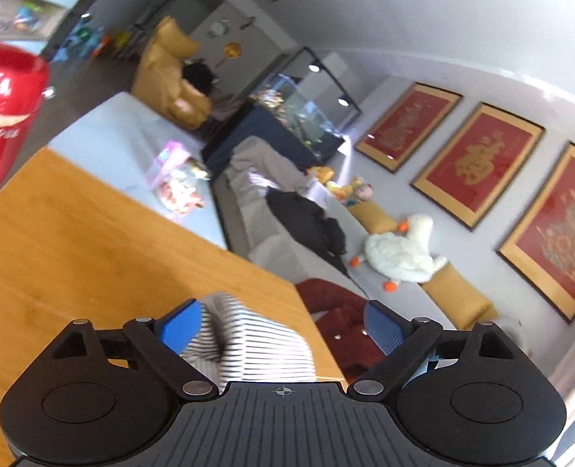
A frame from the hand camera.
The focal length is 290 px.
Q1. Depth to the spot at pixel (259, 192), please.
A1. 1.81 meters.

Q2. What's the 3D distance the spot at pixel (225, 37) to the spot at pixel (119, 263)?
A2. 6.04 meters.

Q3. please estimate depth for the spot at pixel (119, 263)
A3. 0.29 meters.

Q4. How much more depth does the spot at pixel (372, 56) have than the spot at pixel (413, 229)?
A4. 1.11 meters.

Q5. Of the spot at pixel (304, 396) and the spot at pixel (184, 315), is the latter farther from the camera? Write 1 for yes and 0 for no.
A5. 1

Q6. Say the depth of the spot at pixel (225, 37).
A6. 4.75 meters.

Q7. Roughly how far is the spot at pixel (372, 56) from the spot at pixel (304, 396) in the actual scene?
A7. 3.73 meters.

